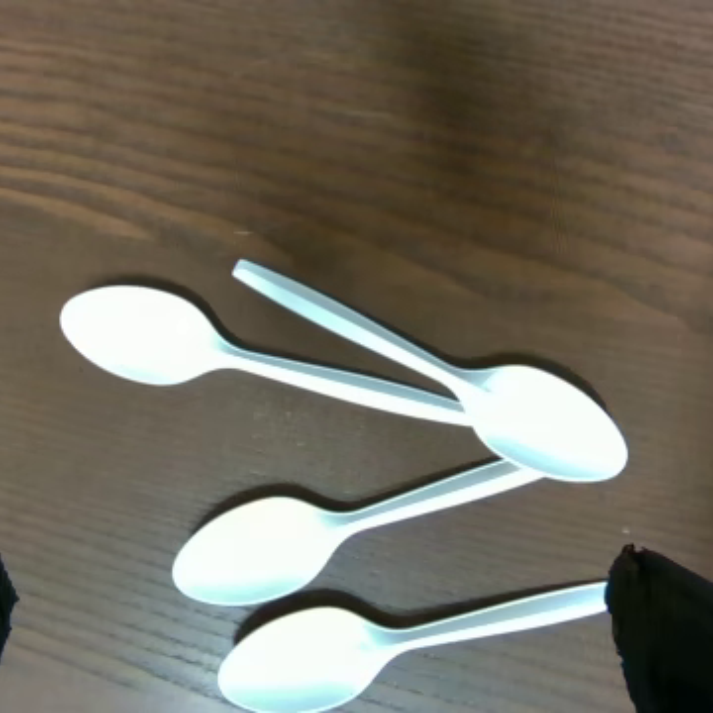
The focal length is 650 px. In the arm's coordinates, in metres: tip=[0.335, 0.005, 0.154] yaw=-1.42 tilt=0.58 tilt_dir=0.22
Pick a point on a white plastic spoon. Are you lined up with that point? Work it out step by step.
White plastic spoon: at (304, 664)
Where the gripper would land: (315, 492)
Gap right in the picture ≈ -0.004 m
Gap up in the picture ≈ -0.065 m
Picture right, in the arm's axes = (cos(yaw), sin(yaw)) = (cos(-1.42), sin(-1.42)) = (0.150, -0.989)
Picture up, in the arm's axes = (-sin(yaw), cos(yaw)) = (0.989, 0.150)
Move = gap right × picture right + gap up × picture up = -0.004 × (0.150, -0.989) + (-0.065) × (0.989, 0.150) = (-0.065, -0.006) m
New position = tip + move = (0.335, 0.005) + (-0.065, -0.006) = (0.270, -0.001) m
Length of the move = √((-0.065)² + (-0.006)²) = 0.065 m
Lined up (within 0.02 m)? 0.065 ≥ 0.02, so no
